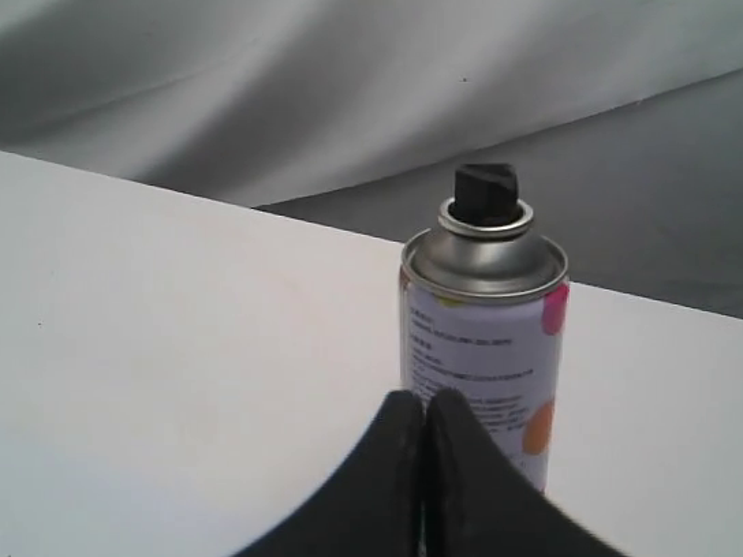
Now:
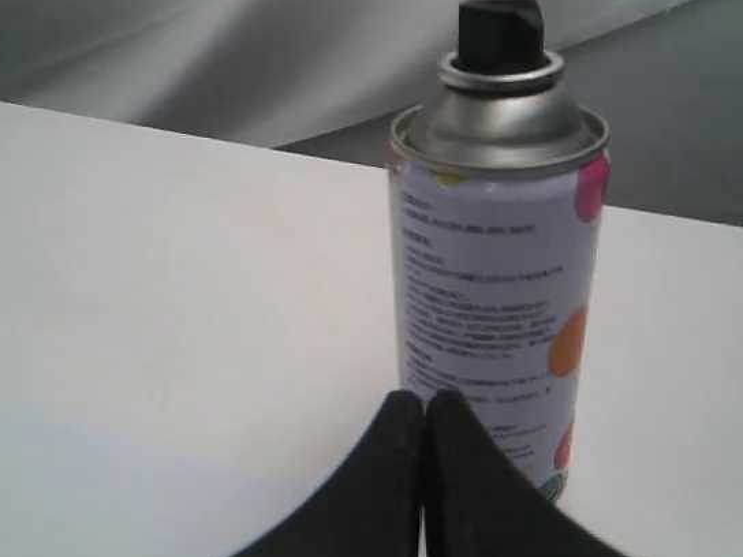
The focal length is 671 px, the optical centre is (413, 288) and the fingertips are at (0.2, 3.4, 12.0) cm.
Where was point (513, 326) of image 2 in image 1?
[495, 414]
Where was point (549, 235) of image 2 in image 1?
[523, 346]
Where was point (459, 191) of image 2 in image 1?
[454, 311]
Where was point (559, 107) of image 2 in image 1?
[530, 248]
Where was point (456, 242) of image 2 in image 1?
[452, 349]
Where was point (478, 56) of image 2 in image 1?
[469, 209]
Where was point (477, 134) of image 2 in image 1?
[468, 268]
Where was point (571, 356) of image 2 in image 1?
[541, 439]
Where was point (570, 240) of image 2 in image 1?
[538, 350]
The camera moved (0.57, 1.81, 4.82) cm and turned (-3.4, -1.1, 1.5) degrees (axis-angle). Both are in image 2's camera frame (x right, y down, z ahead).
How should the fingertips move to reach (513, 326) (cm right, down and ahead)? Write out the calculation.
In image 1: (495, 414)
Lens distortion: small
Corrected for the turn = (495, 414) rotated by (3.4, 1.1, -1.5) degrees = (510, 371)
Parallax in y = 371 − 326 = 45 px
Pixels from centre = 371 − 288 = 83 px
Depth = (focal length × move down − pixels from centre × move ahead) / parallax = (671 × 1.81 − 83 × 4.82) / 45 = (1214.51 − 400.06) / 45 = 814.45 / 45 = 18.1 cm
Right of the camera = (x − centre x) × depth / focal length = (513 − 413) × 18.1 / 671 = 2.7 cm
Down from the camera = (y − centre y) × depth / focal length = (326 − 288) × 18.1 / 671 = 1.0 cm
Offset = (right, down, depth) − fingertips = (2.7, 1.0, 18.1) − (0.2, 3.4, 12.0) = (2.5, -2.4, 6.1) cm
Between the fingers? no
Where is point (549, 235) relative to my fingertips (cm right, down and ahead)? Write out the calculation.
In image 1: (523, 346)
Lens distortion: small
Corrected for the turn = (523, 346) rotated by (3.4, 1.1, -1.5) degrees = (537, 303)
Parallax in y = 303 − 235 = 68 px
Pixels from centre = 303 − 288 = 15 px
Depth = (focal length × move down − pixels from centre × move ahead) / parallax = (671 × 1.81 − 15 × 4.82) / 68 = (1214.51 − 72.3) / 68 = 1142.21 / 68 = 16.8 cm
Right of the camera = (x − centre x) × depth / focal length = (549 − 413) × 16.8 / 671 = 3.4 cm
Down from the camera = (y − centre y) × depth / focal length = (235 − 288) × 16.8 / 671 = -1.3 cm
Offset = (right, down, depth) − fingertips = (3.4, -1.3, 16.8) − (0.2, 3.4, 12.0) = (3.2, -4.7, 4.8) cm
Between the fingers? no
